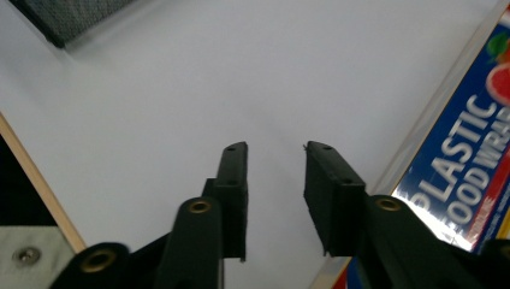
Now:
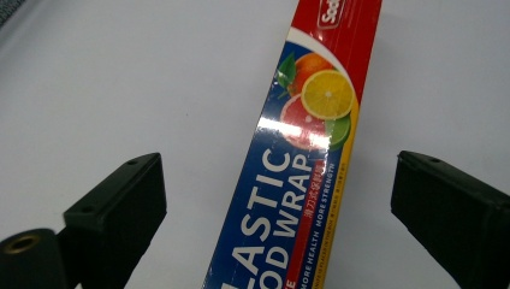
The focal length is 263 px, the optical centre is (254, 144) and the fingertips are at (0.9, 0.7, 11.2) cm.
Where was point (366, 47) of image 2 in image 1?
out of view
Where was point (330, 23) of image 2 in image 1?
out of view
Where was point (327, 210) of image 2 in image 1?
out of view
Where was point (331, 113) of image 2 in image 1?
out of view
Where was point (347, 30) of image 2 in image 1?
out of view
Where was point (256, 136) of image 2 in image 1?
[464, 83]
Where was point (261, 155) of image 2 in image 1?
[467, 98]
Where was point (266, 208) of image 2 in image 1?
[468, 139]
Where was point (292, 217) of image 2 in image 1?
[496, 151]
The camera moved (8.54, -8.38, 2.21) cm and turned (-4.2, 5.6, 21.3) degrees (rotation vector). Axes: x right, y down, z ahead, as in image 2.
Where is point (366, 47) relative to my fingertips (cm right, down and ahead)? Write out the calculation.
In image 1: out of view, so can't triangulate
Depth by eye ≈ 15.1 cm
Right of the camera = (x - centre x) · depth / focal length = (366 - 254) · 15.1 / 263 = 6.4 cm
Down from the camera = (y - centre y) · depth / focal length = (47 - 144) · 15.1 / 263 = -5.6 cm
Offset = (right, down, depth) - fingertips = (6.4, -5.6, 15.1) - (0.9, 0.7, 11.2) = (5.5, -6.3, 3.9) cm
Is that point where the fingertips would close? no
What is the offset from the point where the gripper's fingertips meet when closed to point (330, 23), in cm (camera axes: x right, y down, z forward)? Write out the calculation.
In image 1: out of view, so can't triangulate
Depth by eye ≈ 16.0 cm
Right of the camera = (x - centre x) · depth / focal length = (330 - 254) · 16.0 / 263 = 4.6 cm
Down from the camera = (y - centre y) · depth / focal length = (23 - 144) · 16.0 / 263 = -7.4 cm
Offset = (right, down, depth) - fingertips = (4.6, -7.4, 16.0) - (0.9, 0.7, 11.2) = (3.7, -8.1, 4.8) cm
Is that point where the fingertips would close? no
